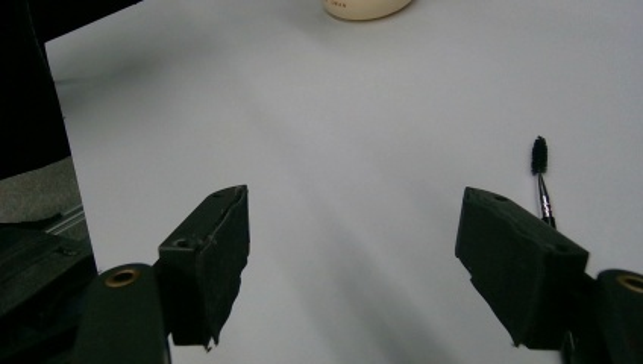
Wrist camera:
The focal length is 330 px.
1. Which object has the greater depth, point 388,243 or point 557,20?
The farther one is point 557,20.
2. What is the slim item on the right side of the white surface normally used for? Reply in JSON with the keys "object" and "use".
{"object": "spoolie brush", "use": "combing eyelashes or eyebrows"}
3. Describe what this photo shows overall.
A black two-fingered gripper is open above a plain white surface. A thin brush with dark bristles lies on the right, partly hidden by the gripper, and the bottom of a cream-coloured object shows at the top edge. Dark shapes and a patch of grey floor can be seen on the left.
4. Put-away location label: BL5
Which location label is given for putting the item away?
BL5
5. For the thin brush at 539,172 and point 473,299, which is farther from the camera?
It's the thin brush at 539,172.
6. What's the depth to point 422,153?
Estimated at 21.1 centimeters.
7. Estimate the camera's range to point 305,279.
Somewhere near 17.7 centimeters.
